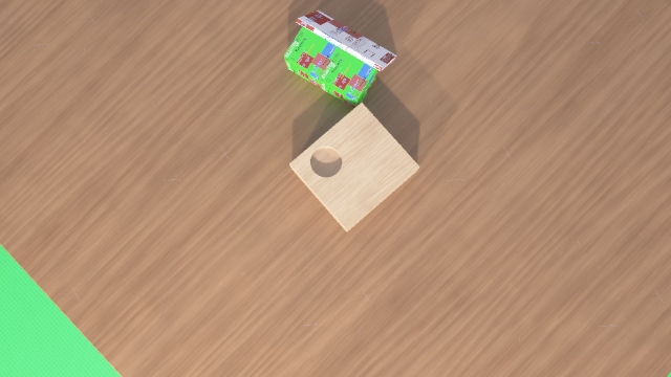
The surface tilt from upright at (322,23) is 36 degrees.
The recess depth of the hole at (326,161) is 0.5 inches.
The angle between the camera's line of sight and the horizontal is 82 degrees.
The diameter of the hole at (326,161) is 1.6 inches.
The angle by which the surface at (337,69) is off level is 0 degrees.
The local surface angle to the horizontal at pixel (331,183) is 0 degrees.
